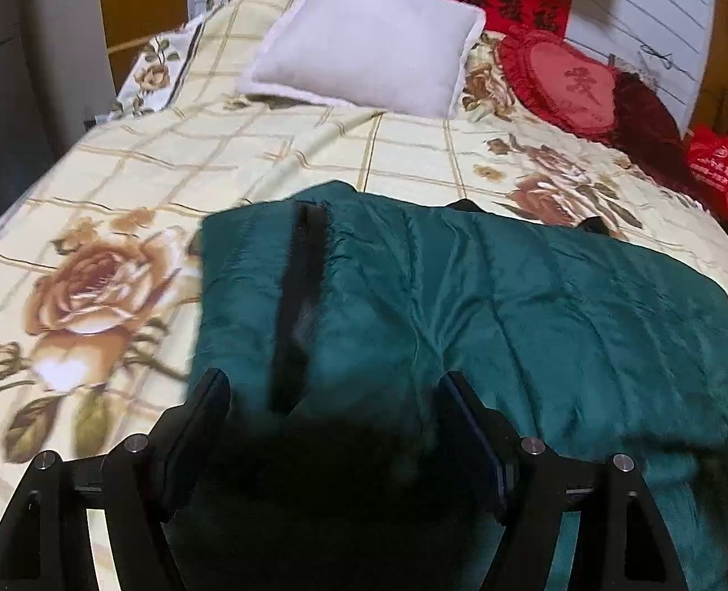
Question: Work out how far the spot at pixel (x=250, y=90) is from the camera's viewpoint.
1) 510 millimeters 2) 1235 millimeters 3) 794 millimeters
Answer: 1

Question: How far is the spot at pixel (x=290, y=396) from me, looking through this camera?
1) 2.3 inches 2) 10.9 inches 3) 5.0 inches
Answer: 3

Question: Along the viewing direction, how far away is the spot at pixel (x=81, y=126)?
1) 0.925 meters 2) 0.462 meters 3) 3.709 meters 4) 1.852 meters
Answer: 1

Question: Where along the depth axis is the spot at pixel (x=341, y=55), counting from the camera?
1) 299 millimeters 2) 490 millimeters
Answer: 2

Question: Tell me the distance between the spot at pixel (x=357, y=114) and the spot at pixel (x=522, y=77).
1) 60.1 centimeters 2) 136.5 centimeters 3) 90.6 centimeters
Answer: 1

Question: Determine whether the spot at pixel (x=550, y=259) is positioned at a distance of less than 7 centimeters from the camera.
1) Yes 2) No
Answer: 2

